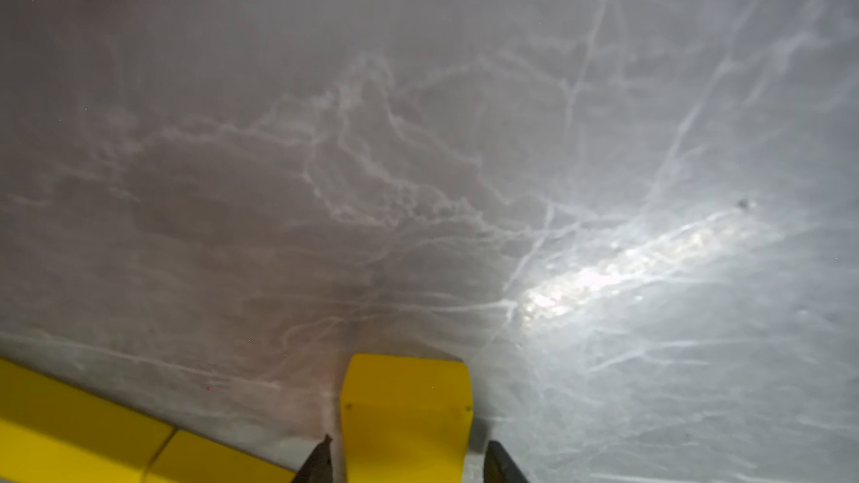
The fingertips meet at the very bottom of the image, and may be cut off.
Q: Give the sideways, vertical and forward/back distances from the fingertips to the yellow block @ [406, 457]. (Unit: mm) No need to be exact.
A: 1 millimetre to the left, 12 millimetres up and 8 millimetres back.
